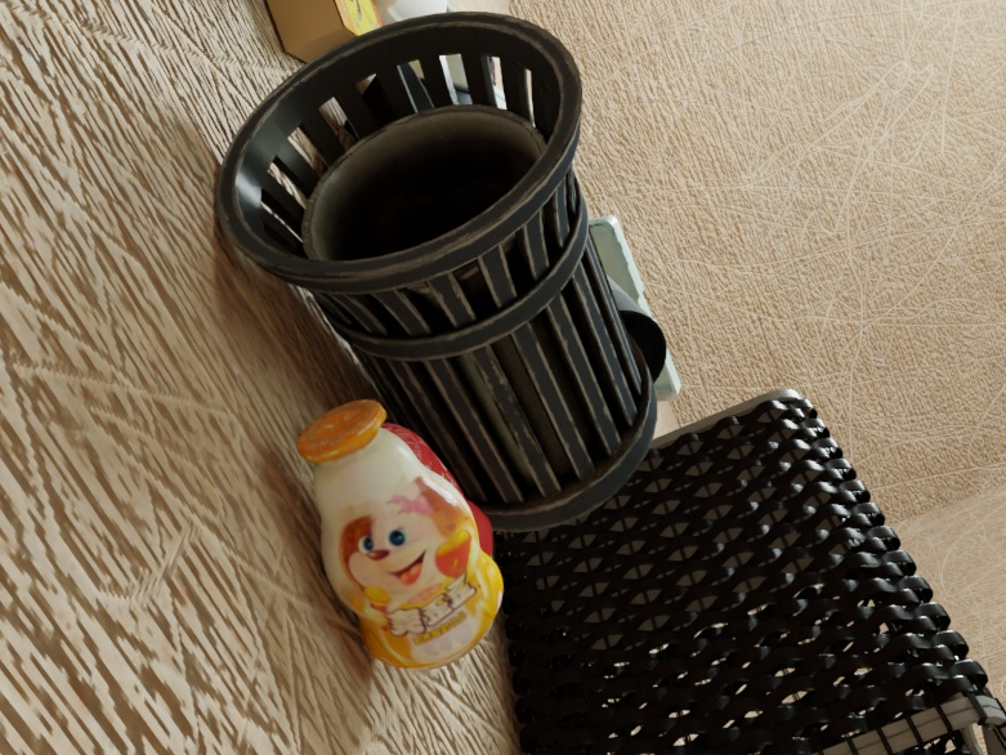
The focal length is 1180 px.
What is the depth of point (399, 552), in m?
0.446
